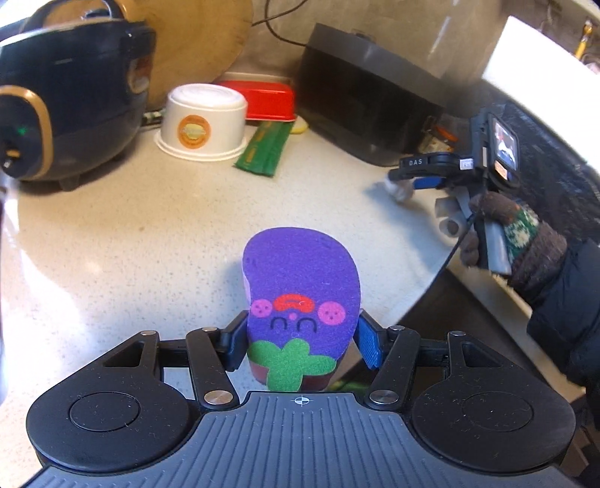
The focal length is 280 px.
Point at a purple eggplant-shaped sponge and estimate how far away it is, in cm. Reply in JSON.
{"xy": [300, 278], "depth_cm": 13.2}
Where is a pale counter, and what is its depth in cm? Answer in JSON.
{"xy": [113, 244], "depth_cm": 22.8}
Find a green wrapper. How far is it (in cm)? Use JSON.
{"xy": [266, 150], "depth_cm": 41.0}
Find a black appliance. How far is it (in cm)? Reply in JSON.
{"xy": [368, 105], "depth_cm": 47.6}
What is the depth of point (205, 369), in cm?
7.2
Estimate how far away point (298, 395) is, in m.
0.063
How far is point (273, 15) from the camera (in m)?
0.469
